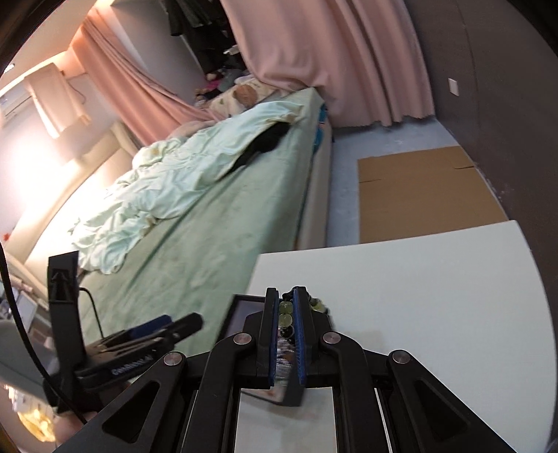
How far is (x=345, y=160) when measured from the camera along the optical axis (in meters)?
1.325

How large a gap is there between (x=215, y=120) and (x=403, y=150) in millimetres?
1413

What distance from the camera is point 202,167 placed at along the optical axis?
744 millimetres

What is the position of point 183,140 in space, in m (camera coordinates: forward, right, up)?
(1.310, -0.621, 0.571)

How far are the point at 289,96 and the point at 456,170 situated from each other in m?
1.073

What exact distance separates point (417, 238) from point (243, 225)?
35.0 cm

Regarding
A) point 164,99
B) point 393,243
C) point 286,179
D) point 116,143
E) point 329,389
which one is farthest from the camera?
point 116,143

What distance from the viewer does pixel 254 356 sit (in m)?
0.072

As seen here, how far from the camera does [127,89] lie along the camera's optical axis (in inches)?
57.77

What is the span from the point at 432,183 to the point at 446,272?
2.888 feet

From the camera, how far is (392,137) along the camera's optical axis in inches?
51.01

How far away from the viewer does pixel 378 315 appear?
0.233 metres

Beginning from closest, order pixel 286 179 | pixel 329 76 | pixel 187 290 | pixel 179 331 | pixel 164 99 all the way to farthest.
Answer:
pixel 179 331
pixel 187 290
pixel 286 179
pixel 329 76
pixel 164 99

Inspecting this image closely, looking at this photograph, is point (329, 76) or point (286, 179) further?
point (329, 76)

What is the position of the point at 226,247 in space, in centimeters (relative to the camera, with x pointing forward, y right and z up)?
(46.0, -11.0, -4.3)

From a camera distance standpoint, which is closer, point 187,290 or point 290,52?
point 187,290

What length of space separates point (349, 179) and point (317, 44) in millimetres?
921

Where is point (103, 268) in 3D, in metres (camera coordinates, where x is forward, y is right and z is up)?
(0.719, -0.731, -0.164)

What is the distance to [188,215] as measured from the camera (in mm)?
654

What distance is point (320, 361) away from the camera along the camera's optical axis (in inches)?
2.73

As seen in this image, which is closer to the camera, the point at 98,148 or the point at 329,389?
the point at 329,389

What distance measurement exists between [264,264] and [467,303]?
311 mm

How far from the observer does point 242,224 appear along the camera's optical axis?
1.626 ft
